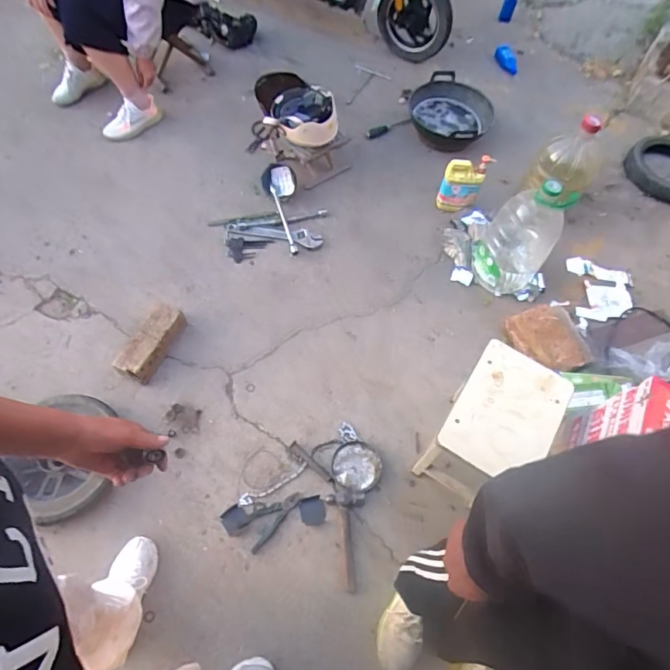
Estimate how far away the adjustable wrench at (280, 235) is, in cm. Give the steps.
Opposite edges: (228, 228), (323, 241)
Real size across the view ≈ 35.9 cm
Size in pixels = √((323 − 228)² + (241 − 228)²) = 96 px
Focal length ≈ 480 px
Distance = focal length × real size ÷ size in pixels = 480 × 35.9 ÷ 96 = 179.5 cm
